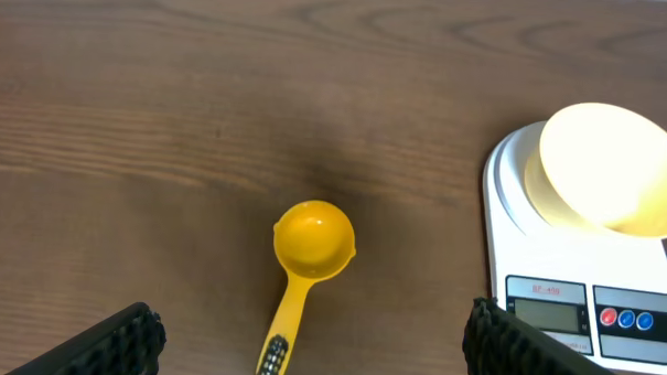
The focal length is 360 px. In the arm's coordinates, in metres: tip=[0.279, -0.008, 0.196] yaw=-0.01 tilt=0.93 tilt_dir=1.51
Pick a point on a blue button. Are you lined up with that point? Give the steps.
Blue button: pixel (646, 320)
Where the gripper would land, going straight down: (298, 363)
Offset right in the image ≈ 0.278 m
Offset up in the image ≈ 0.033 m
Image right, in the arm's axes = (cos(yaw), sin(yaw)) = (cos(-0.01), sin(-0.01)) = (1.000, -0.010)
Image up, in the arm's axes = (-sin(yaw), cos(yaw)) = (0.010, 1.000)
Move = offset right · image right + offset up · image up = 0.278 · (1.000, -0.010) + 0.033 · (0.010, 1.000) = (0.278, 0.030) m
New position = tip + move = (0.279, -0.008) + (0.278, 0.030) = (0.557, 0.022) m
Length of the move = √(0.278² + 0.030²) = 0.280 m
Lined up (within 0.02 m)? 0.280 ≥ 0.02, so no
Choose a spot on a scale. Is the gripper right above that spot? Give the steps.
Scale: pixel (580, 281)
Where the gripper would land, going straight down: (298, 363)
Offset right in the image ≈ 0.230 m
Offset up in the image ≈ 0.061 m
Image right, in the arm's axes = (cos(yaw), sin(yaw)) = (cos(-0.01), sin(-0.01)) = (1.000, -0.010)
Image up, in the arm's axes = (-sin(yaw), cos(yaw)) = (0.010, 1.000)
Move = offset right · image right + offset up · image up = 0.230 · (1.000, -0.010) + 0.061 · (0.010, 1.000) = (0.231, 0.059) m
New position = tip + move = (0.279, -0.008) + (0.231, 0.059) = (0.510, 0.051) m
Length of the move = √(0.231² + 0.059²) = 0.238 m
Lined up (within 0.02 m)? 0.238 ≥ 0.02, so no
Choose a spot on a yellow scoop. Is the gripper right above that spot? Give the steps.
Yellow scoop: pixel (315, 252)
Where the gripper would land, going straight down: (298, 363)
Offset right in the image ≈ 0.012 m
Offset up in the image ≈ 0.089 m
Image right, in the arm's axes = (cos(yaw), sin(yaw)) = (cos(-0.01), sin(-0.01)) = (1.000, -0.010)
Image up, in the arm's axes = (-sin(yaw), cos(yaw)) = (0.010, 1.000)
Move = offset right · image right + offset up · image up = 0.012 · (1.000, -0.010) + 0.089 · (0.010, 1.000) = (0.013, 0.089) m
New position = tip + move = (0.279, -0.008) + (0.013, 0.089) = (0.292, 0.081) m
Length of the move = √(0.013² + 0.089²) = 0.090 m
Lined up (within 0.02 m)? 0.090 ≥ 0.02, so no
